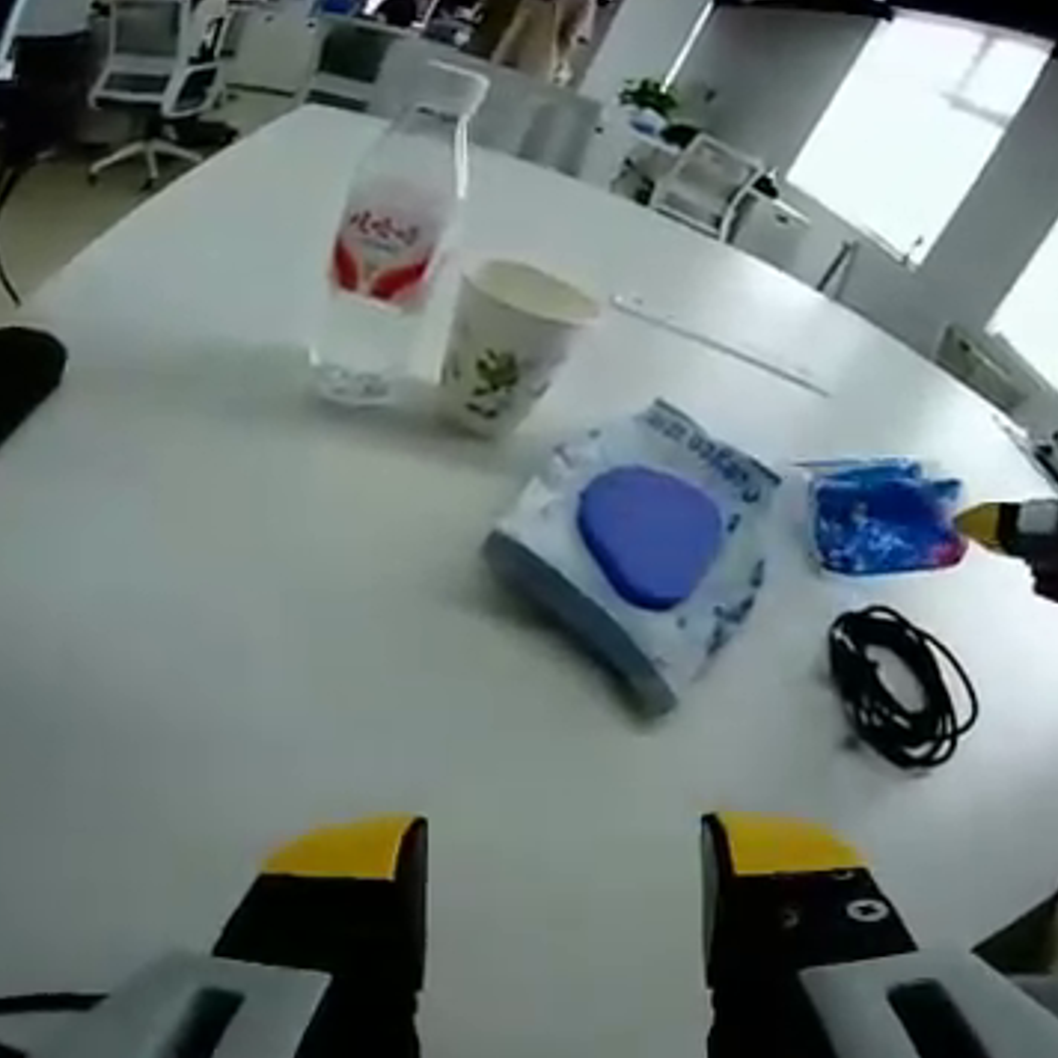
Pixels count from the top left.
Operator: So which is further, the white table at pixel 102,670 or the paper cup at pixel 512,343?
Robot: The paper cup
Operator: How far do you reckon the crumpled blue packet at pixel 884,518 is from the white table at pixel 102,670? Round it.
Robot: 44 cm
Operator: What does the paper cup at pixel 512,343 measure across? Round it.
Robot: 6 cm
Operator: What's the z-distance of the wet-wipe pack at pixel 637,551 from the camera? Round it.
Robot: 30 cm
